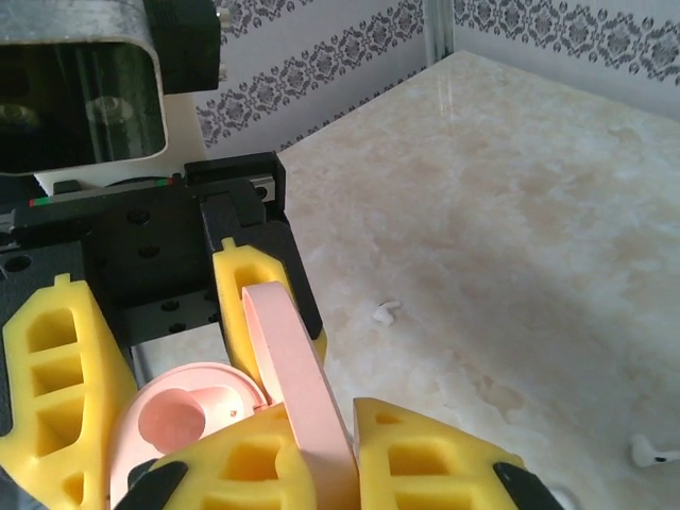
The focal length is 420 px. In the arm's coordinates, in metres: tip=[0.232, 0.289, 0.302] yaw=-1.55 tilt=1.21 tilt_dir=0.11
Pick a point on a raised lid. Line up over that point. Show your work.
Raised lid: pixel (292, 361)
Going straight down, the gripper lands at: (343, 417)
Offset right in the picture ≈ -0.003 m
Offset up in the picture ≈ 0.000 m
Picture right, in the arm's axes = (cos(yaw), sin(yaw)) = (cos(-1.55), sin(-1.55)) = (0.021, -1.000)
Picture up, in the arm's axes = (-sin(yaw), cos(yaw)) = (1.000, 0.021)
Move = offset right × picture right + offset up × picture up = -0.003 × (0.021, -1.000) + 0.000 × (1.000, 0.021) = (0.000, 0.003) m
Goal = tip + move = (0.232, 0.289) + (0.000, 0.003) = (0.232, 0.292) m
Length of the move = √(0.000² + 0.003²) = 0.003 m
Lined up before the move (within 0.02 m)? 0.003 < 0.02, so yes
